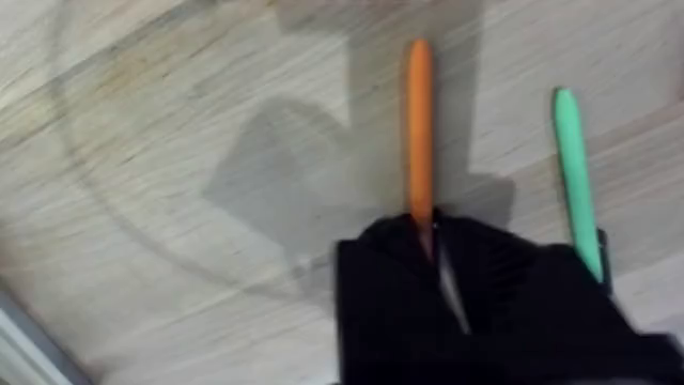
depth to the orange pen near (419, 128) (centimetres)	17.7
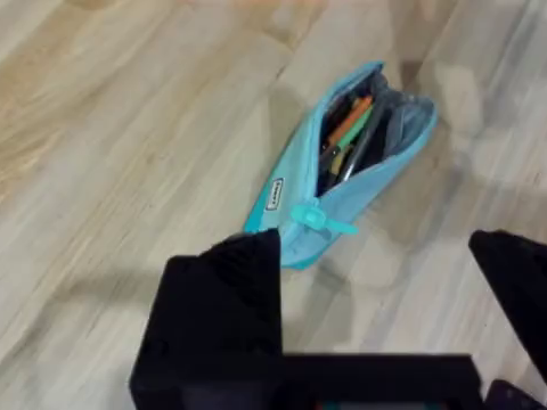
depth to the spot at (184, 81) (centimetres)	45.0
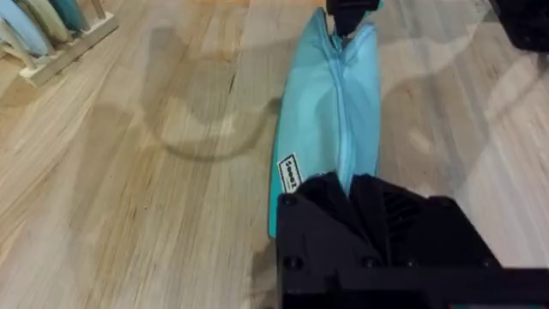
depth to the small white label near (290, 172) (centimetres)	24.2
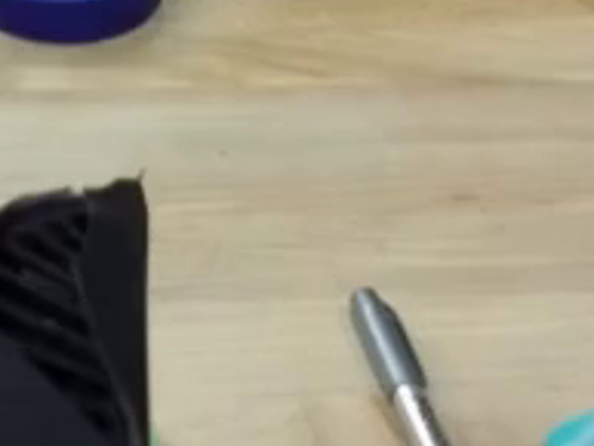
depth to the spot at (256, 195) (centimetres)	45.8
